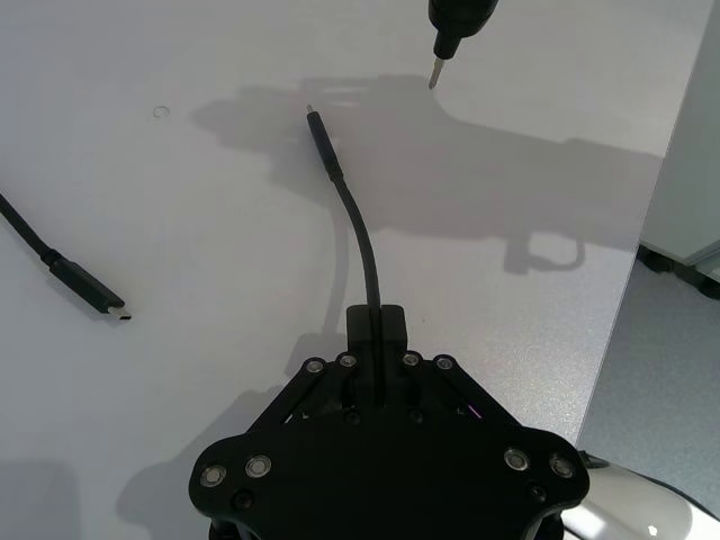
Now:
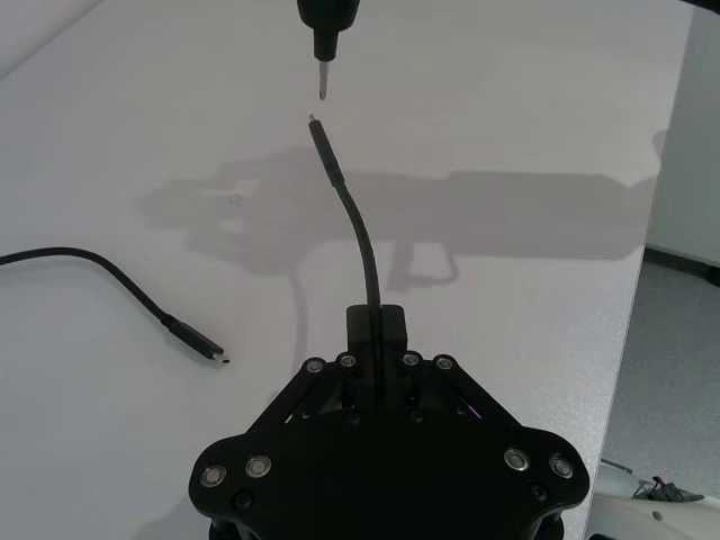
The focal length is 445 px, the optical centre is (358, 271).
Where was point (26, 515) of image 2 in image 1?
out of view
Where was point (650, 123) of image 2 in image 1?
[665, 97]
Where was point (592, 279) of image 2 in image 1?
[583, 267]
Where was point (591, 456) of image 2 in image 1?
hidden
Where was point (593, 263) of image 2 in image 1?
[587, 249]
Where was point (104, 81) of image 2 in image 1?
out of view
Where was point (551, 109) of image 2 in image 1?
[563, 63]
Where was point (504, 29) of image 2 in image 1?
out of view
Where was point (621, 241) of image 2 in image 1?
[619, 227]
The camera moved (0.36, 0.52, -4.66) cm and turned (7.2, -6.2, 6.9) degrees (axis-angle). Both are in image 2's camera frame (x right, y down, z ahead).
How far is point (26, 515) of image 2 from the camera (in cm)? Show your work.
In image 1: out of view, so can't triangulate
Depth by eye: about 19.8 cm
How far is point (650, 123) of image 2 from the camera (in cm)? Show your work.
In image 1: (665, 97)
Lens distortion: small
Without the rotation = (665, 97) rotated by (-7.2, 6.2, -6.9) degrees = (703, 108)
Shift in x = 703 - 650 = 53 px
Pixels from centre = 703 - 358 = 345 px
Depth = (focal length * move right - pixels from centre * move ahead) / shift = (445 * 0.36 - 345 * (-4.66)) / 53 = (160.2 - (-1607.7)) / 53 = 1767.9 / 53 = 33.4 cm
